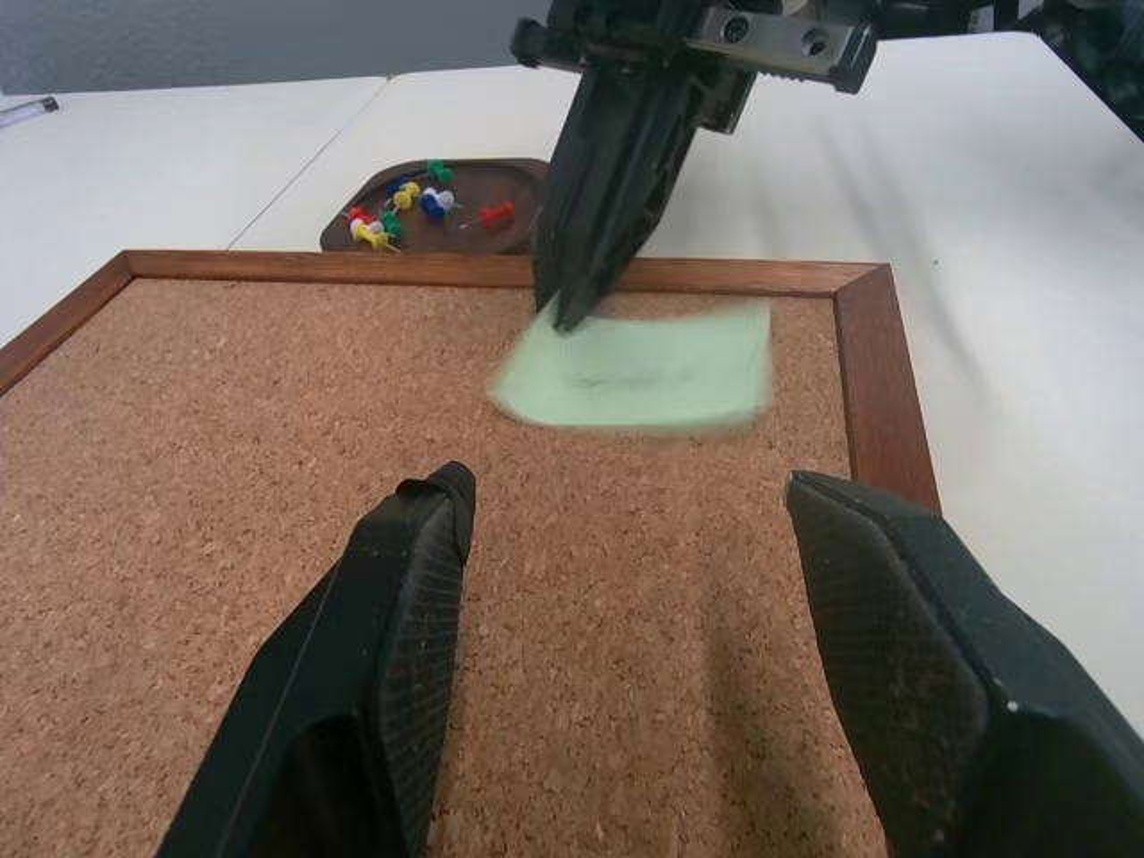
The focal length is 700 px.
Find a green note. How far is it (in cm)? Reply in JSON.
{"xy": [698, 370], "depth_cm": 19.7}
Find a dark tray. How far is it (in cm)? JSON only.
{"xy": [483, 183], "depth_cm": 31.0}
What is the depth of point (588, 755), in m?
0.124
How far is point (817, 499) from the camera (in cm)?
10.1
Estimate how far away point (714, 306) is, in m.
0.219
